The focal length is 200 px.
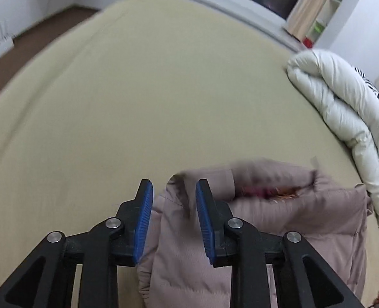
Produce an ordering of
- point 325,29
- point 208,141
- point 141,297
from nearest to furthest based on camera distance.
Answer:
point 141,297, point 208,141, point 325,29

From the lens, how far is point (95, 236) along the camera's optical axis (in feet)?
0.22

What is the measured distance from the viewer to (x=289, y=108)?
0.67 meters

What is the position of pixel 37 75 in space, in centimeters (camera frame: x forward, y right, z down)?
(31.8, -33.7, -17.0)

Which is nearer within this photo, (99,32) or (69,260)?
(69,260)

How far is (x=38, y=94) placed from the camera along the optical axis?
299mm

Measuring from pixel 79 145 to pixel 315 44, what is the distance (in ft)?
9.82

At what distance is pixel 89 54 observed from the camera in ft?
1.36

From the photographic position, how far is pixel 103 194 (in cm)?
26.9

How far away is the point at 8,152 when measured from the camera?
0.22 metres

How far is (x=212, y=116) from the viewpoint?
458mm

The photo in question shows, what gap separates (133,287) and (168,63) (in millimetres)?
522

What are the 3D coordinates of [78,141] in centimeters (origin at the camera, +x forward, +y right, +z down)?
(29.4, -18.5, -1.9)

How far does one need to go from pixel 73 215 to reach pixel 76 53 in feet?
1.32

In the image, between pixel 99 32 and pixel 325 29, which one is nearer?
pixel 99 32

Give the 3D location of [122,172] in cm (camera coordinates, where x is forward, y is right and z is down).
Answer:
(30.1, -10.6, 3.0)

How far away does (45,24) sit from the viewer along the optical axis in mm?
1168

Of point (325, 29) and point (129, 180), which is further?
point (325, 29)

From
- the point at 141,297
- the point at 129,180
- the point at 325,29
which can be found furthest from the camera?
the point at 325,29

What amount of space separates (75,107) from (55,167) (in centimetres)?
13.2

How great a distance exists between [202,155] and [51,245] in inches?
13.29

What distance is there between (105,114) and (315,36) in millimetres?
2955

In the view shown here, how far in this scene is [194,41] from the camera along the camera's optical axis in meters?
0.66
